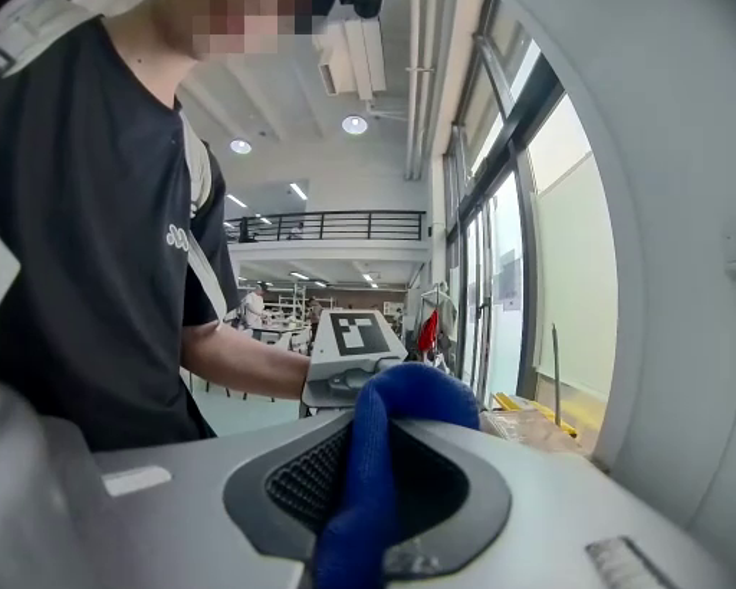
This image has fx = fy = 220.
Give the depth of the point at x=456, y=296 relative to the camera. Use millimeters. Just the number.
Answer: 3174
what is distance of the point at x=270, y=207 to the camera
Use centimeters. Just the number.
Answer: 497.6
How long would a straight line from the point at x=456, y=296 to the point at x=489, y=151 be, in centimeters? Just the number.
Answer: 203.9
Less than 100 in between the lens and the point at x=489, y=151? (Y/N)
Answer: Y.
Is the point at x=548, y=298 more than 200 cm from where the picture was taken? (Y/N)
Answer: N.
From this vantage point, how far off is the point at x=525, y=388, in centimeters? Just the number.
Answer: 116.1
